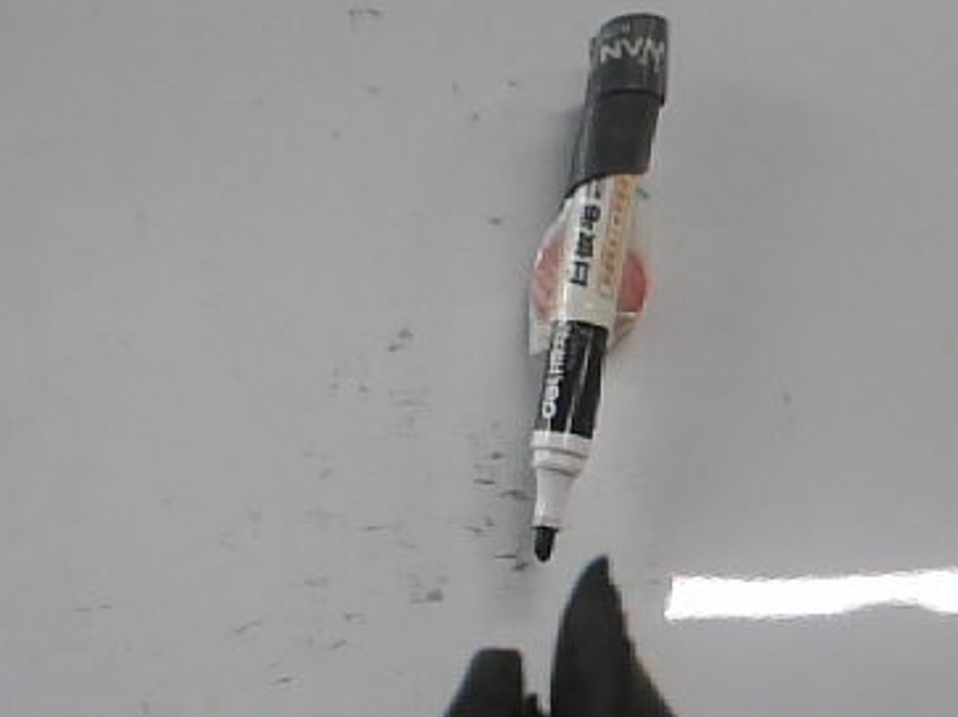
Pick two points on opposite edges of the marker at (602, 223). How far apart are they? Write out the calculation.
True size ≈ 14.0 cm
Edge pixels: (546, 560), (637, 14)
Apparent size = √((637 − 546)² + (560 − 14)²) = 554 px
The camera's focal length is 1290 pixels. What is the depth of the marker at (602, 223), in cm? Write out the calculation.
Distance from the camera = focal length × true size ÷ apparent size = 1290 × 14.0 ÷ 554 = 32.6 cm
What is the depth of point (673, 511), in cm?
33.6
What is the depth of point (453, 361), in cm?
34.4
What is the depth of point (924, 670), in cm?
32.7
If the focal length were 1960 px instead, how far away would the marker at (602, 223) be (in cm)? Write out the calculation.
Distance from the camera = focal length × true size ÷ apparent size = 1960 × 14.0 ÷ 554 = 49.5 cm
